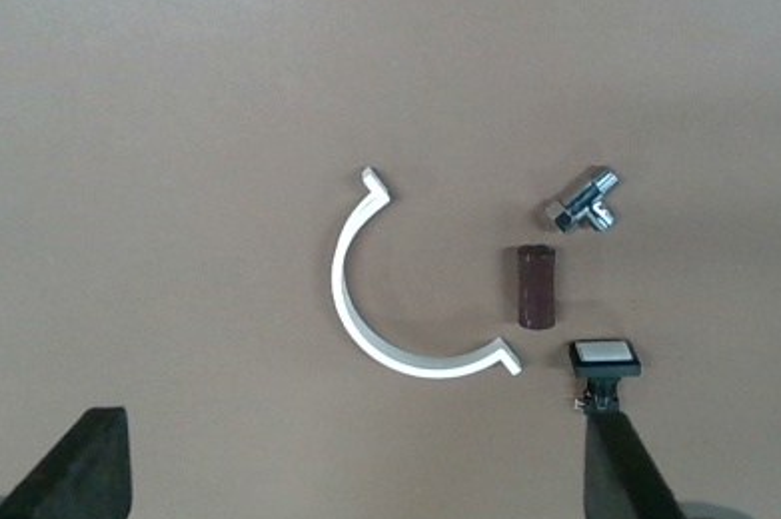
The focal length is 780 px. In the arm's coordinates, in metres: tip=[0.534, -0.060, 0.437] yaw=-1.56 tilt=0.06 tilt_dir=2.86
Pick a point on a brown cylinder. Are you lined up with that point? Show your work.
Brown cylinder: at (534, 254)
Where the gripper would land: (403, 158)
Offset right in the picture ≈ 0.099 m
Offset up in the picture ≈ -0.073 m
Picture right, in the arm's axes = (cos(yaw), sin(yaw)) = (cos(-1.56), sin(-1.56)) = (0.011, -1.000)
Picture up, in the arm's axes = (-sin(yaw), cos(yaw)) = (1.000, 0.011)
Move = offset right · picture right + offset up · picture up = 0.099 · (0.011, -1.000) + (-0.073) · (1.000, 0.011) = (-0.072, -0.100) m
Target = tip + move = (0.534, -0.060) + (-0.072, -0.100) = (0.462, -0.160) m
Distance to move = √((-0.072)² + (-0.100)²) = 0.123 m
Lined up (within 0.02 m)? 0.123 ≥ 0.02, so no
